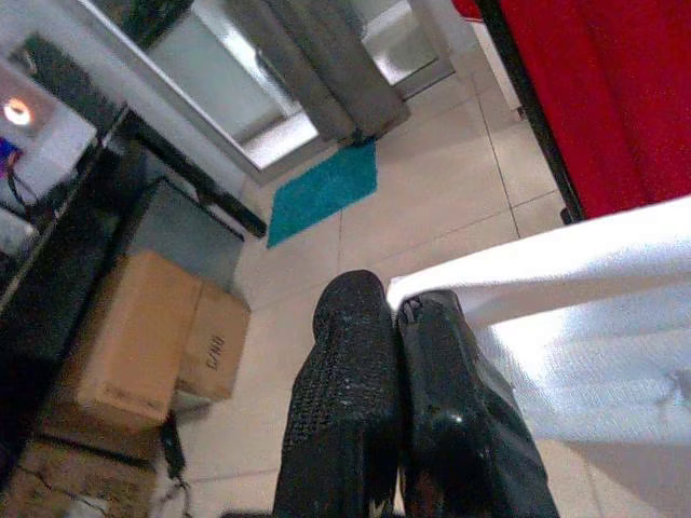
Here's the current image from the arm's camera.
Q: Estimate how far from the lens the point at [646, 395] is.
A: 9.6 centimeters
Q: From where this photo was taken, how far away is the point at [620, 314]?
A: 8.9 centimeters
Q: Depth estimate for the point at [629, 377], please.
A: 9.6 centimeters
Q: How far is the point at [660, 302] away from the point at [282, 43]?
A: 124.0 centimeters
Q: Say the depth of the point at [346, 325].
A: 7.3 centimeters
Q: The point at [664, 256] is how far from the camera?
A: 7.7 centimeters
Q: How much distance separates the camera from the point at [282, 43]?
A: 115.1 centimeters
